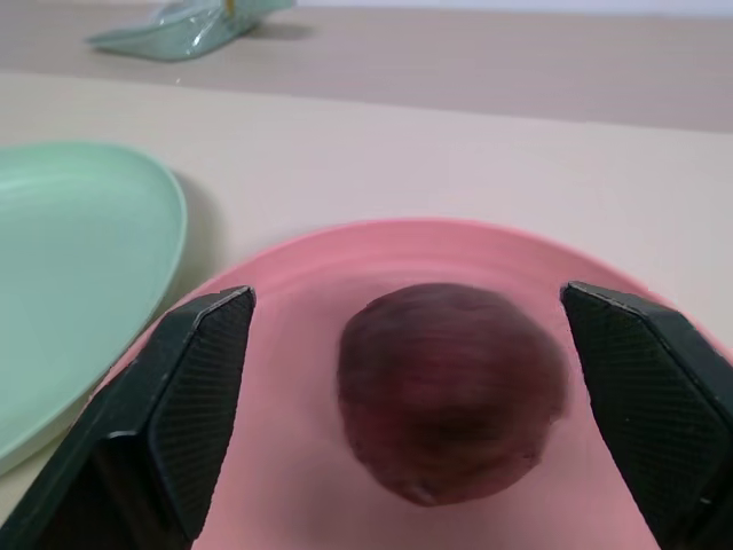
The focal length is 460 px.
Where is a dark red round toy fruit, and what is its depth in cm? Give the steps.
Position in the image: (449, 389)
Edge pixels: (452, 283), (452, 503)
Apparent size = 503 - 283 = 220 px
Real size ≈ 5.4 cm
Distance = focal length * real size / apparent size = 460 * 5.4 / 220 = 11.3 cm
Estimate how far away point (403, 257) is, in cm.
18.3
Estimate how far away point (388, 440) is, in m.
0.11
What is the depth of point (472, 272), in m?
0.17
